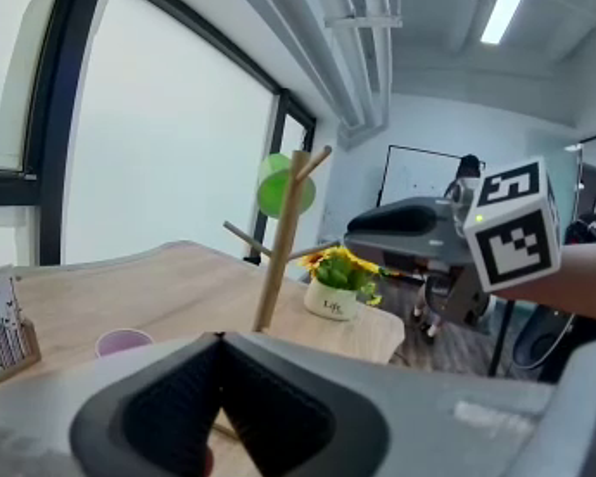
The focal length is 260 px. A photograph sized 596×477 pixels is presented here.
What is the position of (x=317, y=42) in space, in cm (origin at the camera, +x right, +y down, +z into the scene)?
(20.7, -130.5, 152.5)

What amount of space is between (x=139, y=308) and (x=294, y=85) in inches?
77.11

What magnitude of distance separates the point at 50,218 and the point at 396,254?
0.918 m

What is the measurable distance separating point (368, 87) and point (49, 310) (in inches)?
104.92

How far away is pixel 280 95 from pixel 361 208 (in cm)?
200.7

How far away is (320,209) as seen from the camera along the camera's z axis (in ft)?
9.832

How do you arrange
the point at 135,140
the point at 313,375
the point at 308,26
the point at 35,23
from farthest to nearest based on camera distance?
the point at 308,26 → the point at 135,140 → the point at 35,23 → the point at 313,375

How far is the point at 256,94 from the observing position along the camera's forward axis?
1709 mm

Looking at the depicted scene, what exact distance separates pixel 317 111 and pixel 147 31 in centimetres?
196.1

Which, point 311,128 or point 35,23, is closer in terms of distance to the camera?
point 35,23

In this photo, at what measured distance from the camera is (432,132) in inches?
125.13

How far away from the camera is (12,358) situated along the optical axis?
20.0 cm

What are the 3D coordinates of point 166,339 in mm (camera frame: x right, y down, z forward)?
(-218, 186, 409)

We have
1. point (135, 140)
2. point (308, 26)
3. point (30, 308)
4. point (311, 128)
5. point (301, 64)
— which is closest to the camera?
point (30, 308)

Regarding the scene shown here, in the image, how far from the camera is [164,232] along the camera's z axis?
4.127 ft

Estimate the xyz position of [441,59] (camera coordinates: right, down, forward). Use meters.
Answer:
(2.032, -2.201, 2.959)

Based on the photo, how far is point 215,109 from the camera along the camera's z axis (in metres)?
1.348

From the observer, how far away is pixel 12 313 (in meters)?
0.206

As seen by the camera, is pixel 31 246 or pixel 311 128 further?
pixel 311 128

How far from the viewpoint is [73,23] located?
1.395 ft

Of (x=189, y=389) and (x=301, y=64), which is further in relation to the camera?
(x=301, y=64)

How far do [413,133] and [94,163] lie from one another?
138.85 inches

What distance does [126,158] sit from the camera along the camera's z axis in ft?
2.961
